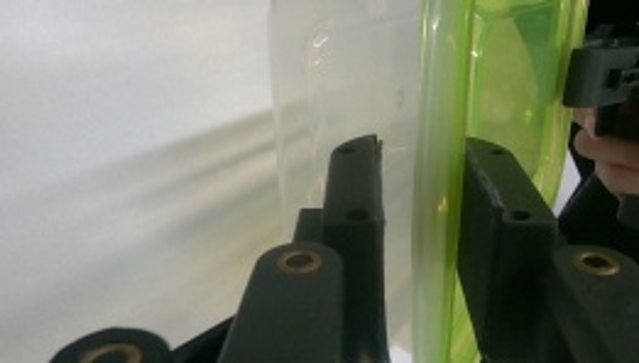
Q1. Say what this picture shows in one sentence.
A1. A black two-fingered gripper has its fingers on either side of the edge of a translucent plastic container with a bright green part, in front of a pale surface.

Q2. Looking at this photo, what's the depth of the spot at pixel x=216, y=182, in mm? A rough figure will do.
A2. 184

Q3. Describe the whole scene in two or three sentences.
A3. Black jointed gripper fingers reach up from the bottom of the view, with the edge of a see-through plastic container, part clear and part lime green, between them. A pale, whitish surface with soft streaks of shadow and reflection fills the left side. At the right edge, part of a person's hand can be seen near some dark objects.

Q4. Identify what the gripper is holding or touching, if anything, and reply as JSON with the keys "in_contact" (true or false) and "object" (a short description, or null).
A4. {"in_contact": true, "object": "translucent plastic container with a bright green part"}

